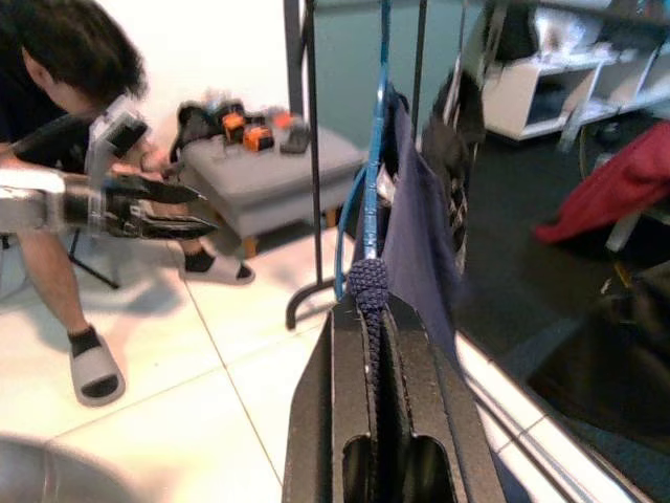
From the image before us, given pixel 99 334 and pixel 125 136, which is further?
pixel 99 334

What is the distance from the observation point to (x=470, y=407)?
0.229 feet

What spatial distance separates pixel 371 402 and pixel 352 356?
0.033 feet

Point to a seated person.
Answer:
[53, 156]

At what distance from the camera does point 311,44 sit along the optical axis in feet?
2.879

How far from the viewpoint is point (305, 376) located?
0.250 ft

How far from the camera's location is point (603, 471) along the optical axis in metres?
0.914

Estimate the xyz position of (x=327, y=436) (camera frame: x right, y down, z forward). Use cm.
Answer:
(-0.1, 2.9, 6.5)

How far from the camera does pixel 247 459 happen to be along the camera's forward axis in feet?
3.251

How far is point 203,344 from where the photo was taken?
1.256 metres

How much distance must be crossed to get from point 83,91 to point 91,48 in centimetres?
8.9

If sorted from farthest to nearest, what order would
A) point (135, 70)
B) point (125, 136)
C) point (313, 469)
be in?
point (135, 70) → point (125, 136) → point (313, 469)

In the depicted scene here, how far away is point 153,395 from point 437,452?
1221 millimetres

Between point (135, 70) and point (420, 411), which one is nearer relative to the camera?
point (420, 411)

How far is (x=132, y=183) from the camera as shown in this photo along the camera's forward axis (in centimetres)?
42.7

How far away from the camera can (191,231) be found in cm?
46.6

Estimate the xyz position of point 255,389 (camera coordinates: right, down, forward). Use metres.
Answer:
(-0.211, 0.382, 1.146)
